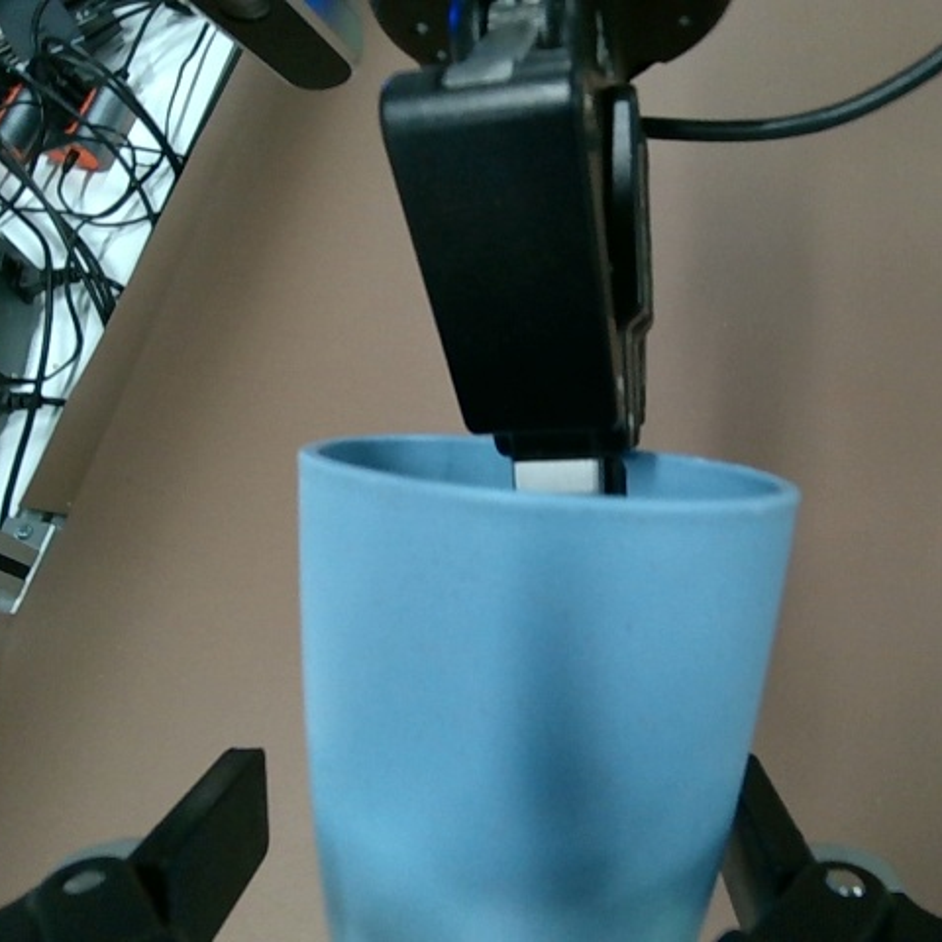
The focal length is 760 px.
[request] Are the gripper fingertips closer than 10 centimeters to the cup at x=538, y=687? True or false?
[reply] true
